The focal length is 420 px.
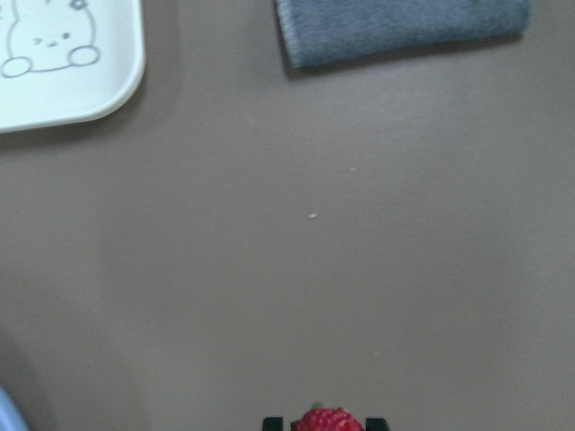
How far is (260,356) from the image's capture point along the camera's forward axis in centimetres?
20.5

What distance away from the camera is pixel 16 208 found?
0.228m

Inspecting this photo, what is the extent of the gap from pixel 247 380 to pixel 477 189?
147mm

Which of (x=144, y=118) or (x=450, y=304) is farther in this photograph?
(x=144, y=118)

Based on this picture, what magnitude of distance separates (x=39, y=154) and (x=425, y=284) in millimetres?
217

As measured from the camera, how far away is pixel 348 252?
0.679 feet

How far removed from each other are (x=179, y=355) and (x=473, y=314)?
14.5 centimetres

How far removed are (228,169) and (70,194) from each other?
8.8cm

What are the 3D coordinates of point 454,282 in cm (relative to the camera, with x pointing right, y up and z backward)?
(8.0, -3.3, -20.0)

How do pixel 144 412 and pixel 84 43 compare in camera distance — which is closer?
pixel 144 412

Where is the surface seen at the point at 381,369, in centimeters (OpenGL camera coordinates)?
(4.4, -7.4, -19.8)

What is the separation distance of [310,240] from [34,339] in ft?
0.505

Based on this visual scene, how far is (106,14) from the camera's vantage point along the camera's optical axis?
0.236 metres

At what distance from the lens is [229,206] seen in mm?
216

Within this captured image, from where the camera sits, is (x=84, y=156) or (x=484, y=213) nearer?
(x=484, y=213)

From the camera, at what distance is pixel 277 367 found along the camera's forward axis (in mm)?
203

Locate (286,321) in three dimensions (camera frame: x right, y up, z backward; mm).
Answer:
(-1, -53, -206)

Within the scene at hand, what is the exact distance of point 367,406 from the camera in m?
0.197

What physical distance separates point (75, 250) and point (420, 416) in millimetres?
193

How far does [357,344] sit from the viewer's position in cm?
20.1

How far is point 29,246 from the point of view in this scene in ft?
0.736
